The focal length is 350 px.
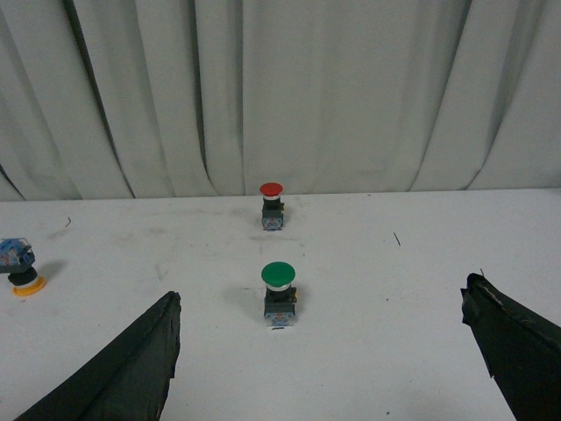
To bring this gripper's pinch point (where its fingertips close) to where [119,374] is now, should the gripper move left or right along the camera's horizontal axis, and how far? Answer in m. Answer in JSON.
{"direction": "left", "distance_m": 0.040}

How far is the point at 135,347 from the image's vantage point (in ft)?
0.246

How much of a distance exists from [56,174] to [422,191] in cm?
73.3

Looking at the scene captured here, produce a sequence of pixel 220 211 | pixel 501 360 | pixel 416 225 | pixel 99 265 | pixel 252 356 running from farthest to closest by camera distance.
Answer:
pixel 220 211, pixel 416 225, pixel 99 265, pixel 252 356, pixel 501 360

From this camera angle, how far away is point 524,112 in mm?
595

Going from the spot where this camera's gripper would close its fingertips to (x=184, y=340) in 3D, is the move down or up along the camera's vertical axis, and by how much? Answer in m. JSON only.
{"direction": "down", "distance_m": 0.126}

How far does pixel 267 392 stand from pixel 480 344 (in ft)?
0.999

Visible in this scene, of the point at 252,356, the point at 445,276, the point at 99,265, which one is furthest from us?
the point at 99,265

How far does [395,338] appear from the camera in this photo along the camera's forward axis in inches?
15.92

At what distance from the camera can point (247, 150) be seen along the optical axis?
641 millimetres

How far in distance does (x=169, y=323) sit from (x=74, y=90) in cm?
61.5

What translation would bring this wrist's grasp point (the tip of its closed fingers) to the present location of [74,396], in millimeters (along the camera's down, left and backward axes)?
(11, 46, 37)

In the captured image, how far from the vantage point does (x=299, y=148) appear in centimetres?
64.2

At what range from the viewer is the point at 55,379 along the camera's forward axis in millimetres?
373

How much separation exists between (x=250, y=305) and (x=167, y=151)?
0.340 metres

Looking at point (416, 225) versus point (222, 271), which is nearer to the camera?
point (222, 271)

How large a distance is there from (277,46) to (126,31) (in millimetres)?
231

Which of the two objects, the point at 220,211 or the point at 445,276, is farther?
the point at 220,211

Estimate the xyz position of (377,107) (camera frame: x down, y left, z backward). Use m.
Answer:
(-0.184, -0.165, -0.596)

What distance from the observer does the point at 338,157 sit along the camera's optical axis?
656 mm

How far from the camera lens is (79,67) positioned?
21.75 inches

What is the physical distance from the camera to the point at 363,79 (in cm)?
56.7

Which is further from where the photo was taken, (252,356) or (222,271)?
(222,271)

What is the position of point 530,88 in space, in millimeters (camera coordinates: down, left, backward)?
(-209, -412, -569)

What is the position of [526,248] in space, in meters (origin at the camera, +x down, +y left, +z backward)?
(0.053, -0.387, -0.545)

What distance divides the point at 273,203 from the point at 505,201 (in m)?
0.456

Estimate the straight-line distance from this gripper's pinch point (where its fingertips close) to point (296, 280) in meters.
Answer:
0.402
